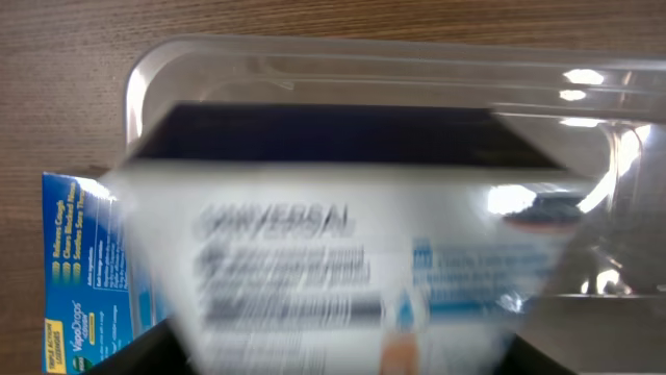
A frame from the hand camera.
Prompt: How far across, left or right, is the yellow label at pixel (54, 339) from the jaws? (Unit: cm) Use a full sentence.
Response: The lateral move that lines the hand up with the yellow label at pixel (54, 339) is 14.7 centimetres to the left.

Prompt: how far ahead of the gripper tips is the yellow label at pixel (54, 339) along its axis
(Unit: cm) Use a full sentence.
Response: For the fingertips to be even with the yellow label at pixel (54, 339), the arm must advance 5.3 centimetres.

